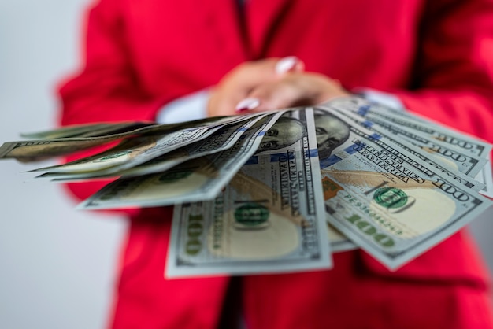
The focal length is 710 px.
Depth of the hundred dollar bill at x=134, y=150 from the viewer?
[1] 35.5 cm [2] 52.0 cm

1

